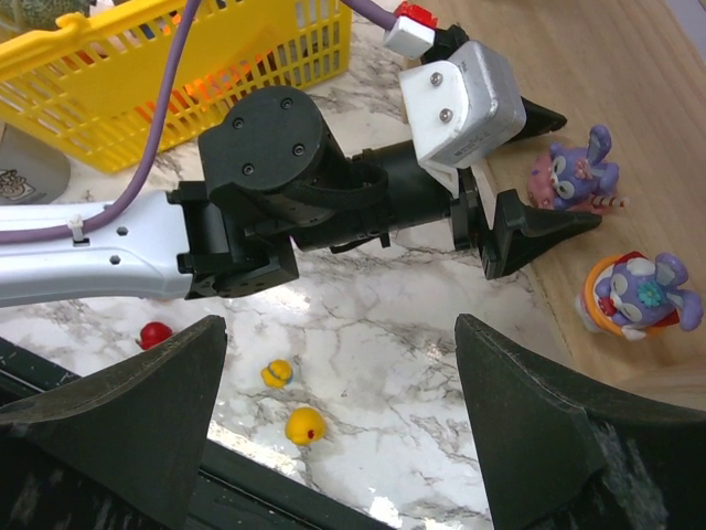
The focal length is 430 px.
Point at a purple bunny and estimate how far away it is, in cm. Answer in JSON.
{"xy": [641, 298], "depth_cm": 23.3}
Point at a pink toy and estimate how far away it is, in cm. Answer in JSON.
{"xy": [571, 179], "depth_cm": 28.6}
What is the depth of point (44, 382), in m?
0.540
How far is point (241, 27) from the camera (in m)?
0.465
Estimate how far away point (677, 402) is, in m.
0.194
